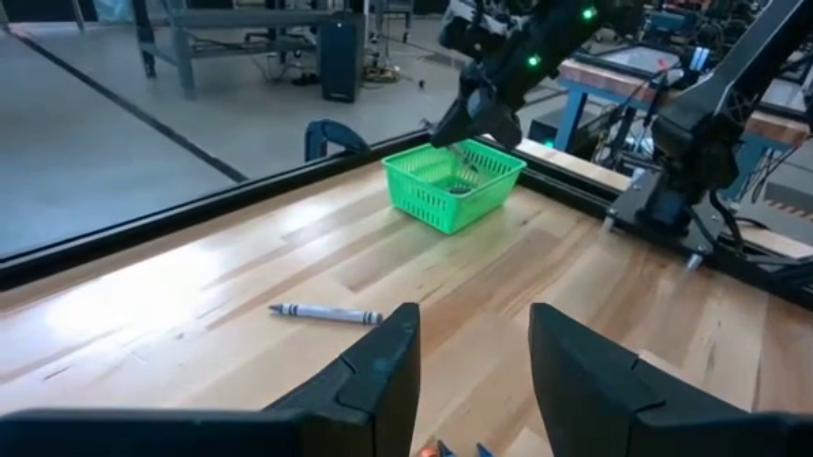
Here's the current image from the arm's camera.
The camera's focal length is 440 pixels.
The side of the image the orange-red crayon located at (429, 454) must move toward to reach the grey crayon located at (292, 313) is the left.
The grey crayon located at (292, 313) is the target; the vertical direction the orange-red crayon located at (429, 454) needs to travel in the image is up.
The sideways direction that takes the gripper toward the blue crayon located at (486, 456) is right.
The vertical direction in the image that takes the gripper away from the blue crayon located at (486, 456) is up.
